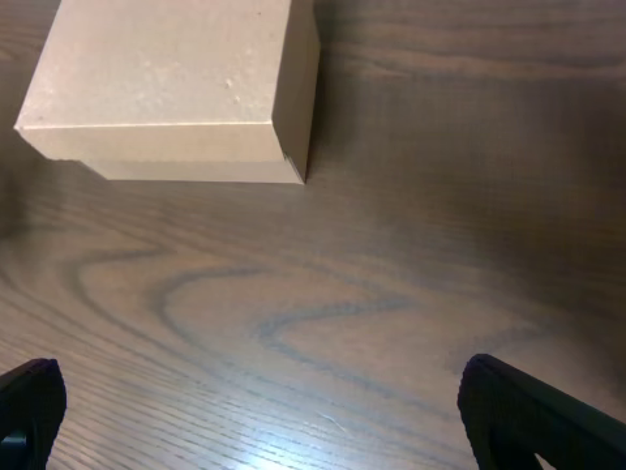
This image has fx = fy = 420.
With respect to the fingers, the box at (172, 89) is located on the left.
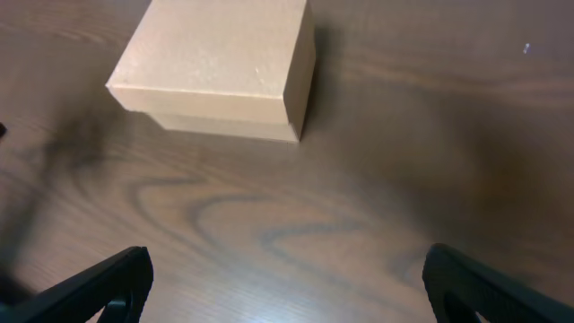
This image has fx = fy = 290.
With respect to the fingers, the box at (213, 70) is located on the left.
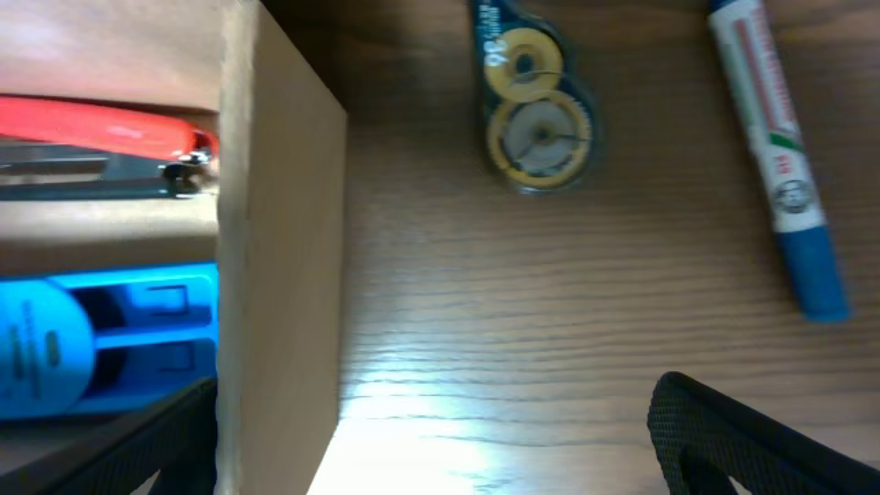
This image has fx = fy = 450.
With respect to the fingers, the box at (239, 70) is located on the left.
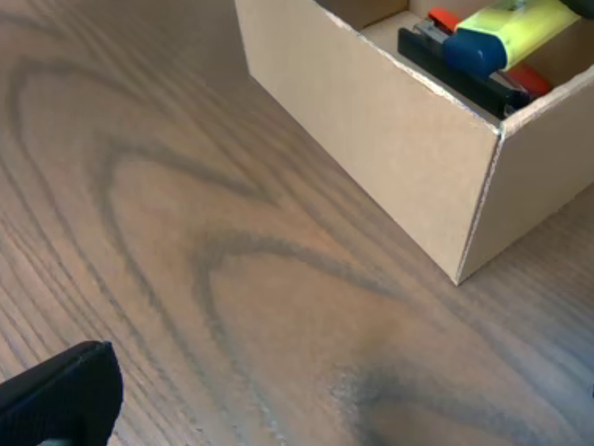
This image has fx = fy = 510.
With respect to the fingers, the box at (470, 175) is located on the right.
